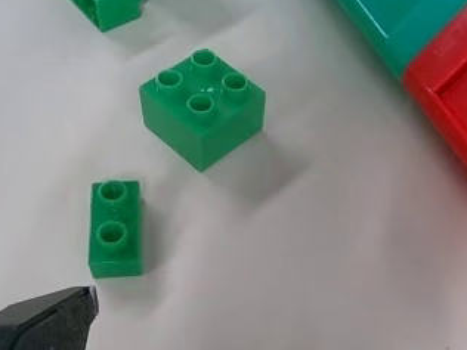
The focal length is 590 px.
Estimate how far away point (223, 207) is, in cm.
20.6
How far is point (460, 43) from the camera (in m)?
0.188
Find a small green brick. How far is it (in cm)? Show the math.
Pixel: (113, 228)
Edges: (116, 180), (116, 276)
Size in pixels = 276 − 180 = 96 px
Actual size ≈ 3.2 cm
Distance = focal length × actual size / size in pixels = 590 × 3.2 / 96 = 19.7 cm
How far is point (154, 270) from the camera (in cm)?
19.1
